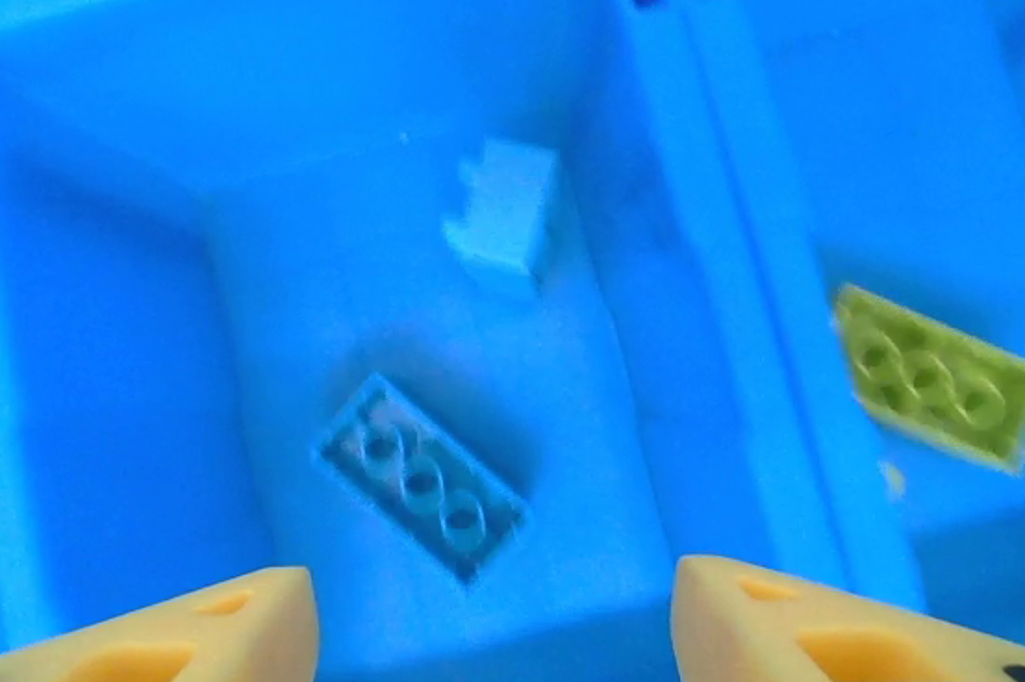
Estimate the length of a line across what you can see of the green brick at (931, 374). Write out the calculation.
Actual size ≈ 3.4 cm
Edges: (907, 433), (951, 329)
Size in pixels = √((951 − 907)² + (433 − 329)²) = 113 px
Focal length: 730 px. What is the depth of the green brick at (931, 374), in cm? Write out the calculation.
Distance from the camera = focal length × actual size ÷ size in pixels = 730 × 3.4 ÷ 113 = 22.0 cm
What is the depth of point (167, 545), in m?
0.174
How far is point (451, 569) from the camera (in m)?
0.210
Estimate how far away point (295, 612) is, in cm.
8.5
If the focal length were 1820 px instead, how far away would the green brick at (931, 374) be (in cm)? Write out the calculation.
Distance from the camera = focal length × actual size ÷ size in pixels = 1820 × 3.4 ÷ 113 = 54.8 cm
